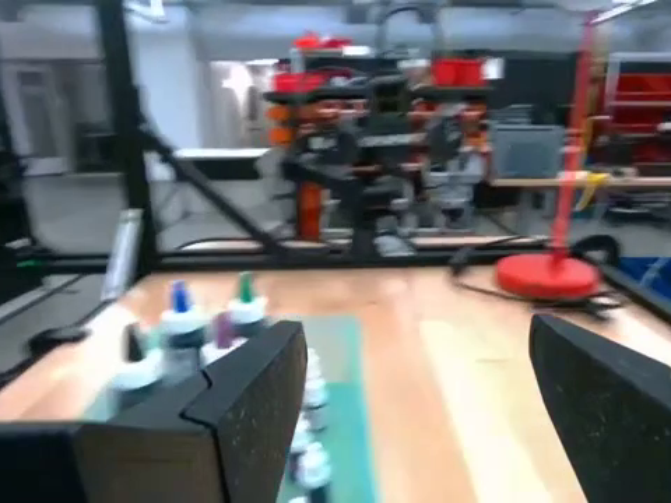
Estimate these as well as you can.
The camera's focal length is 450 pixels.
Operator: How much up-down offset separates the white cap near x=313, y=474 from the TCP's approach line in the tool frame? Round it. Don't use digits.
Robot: down: seven inches
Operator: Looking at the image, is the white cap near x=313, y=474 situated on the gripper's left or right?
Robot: left
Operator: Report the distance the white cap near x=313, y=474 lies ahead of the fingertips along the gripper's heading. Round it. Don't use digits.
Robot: five inches
